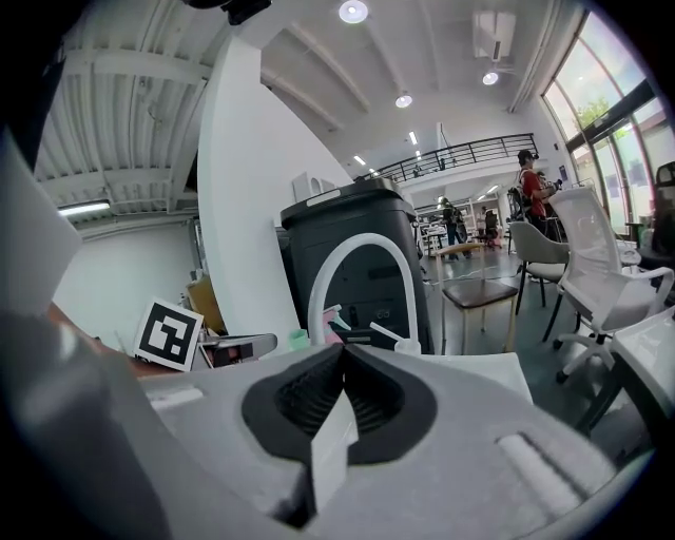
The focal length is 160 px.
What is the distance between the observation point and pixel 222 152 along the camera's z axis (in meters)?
0.436

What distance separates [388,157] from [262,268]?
267.53 inches

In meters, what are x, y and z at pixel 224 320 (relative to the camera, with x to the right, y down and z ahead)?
(-0.489, 0.227, 0.569)

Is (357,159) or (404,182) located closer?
(404,182)

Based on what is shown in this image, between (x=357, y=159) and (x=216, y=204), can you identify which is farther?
(x=357, y=159)

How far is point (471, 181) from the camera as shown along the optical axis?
404.0cm

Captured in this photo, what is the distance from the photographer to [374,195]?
52.8 centimetres

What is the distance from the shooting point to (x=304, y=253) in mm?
654

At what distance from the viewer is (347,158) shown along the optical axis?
5581mm

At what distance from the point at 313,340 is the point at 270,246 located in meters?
0.544

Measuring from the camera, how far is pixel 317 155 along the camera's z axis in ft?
8.436

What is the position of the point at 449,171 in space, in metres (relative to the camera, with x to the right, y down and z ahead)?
(3.580, -3.103, 4.124)

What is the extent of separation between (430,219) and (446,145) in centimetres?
292.0

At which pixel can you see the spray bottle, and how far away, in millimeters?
[331, 320], 393 millimeters

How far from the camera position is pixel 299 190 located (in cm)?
195.2

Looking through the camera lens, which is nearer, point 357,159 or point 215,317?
point 215,317

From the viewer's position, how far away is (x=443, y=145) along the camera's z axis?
4437 millimetres

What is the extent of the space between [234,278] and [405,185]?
226.52 inches
